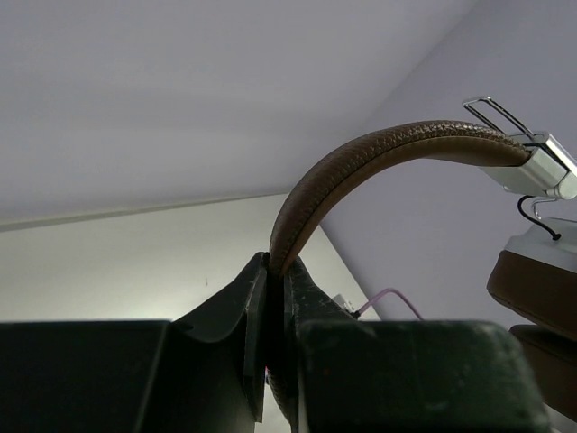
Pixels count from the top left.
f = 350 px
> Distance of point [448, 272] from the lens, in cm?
Approx. 86.4 centimetres
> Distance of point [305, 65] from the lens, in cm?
Approx. 64.0 centimetres
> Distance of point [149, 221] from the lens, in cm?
Approx. 74.0 centimetres
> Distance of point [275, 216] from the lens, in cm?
Approx. 99.7 centimetres
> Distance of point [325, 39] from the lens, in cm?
Approx. 61.0 centimetres
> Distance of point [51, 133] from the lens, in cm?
Approx. 47.9 centimetres
